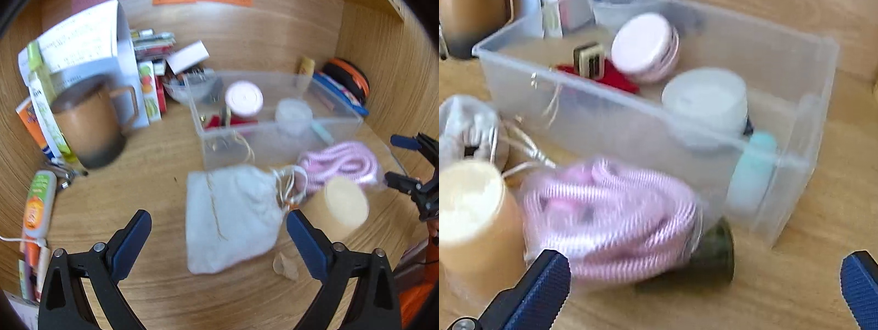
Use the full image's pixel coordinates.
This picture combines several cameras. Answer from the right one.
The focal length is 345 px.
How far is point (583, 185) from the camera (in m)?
0.175
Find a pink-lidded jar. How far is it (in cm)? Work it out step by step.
Location: (645, 44)
Endpoints: (622, 74), (671, 24)
Apparent size = √((671 - 622)² + (74 - 24)²) = 70 px
True size ≈ 6.1 cm
Distance = focal length · true size / apparent size = 345 · 6.1 / 70 = 30.1 cm
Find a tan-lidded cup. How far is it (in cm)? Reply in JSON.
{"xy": [459, 215], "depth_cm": 13.0}
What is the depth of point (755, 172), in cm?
17.8
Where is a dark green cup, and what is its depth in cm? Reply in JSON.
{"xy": [710, 256], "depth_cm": 17.0}
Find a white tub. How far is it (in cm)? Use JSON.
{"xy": [710, 103], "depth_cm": 24.5}
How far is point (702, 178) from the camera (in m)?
0.203
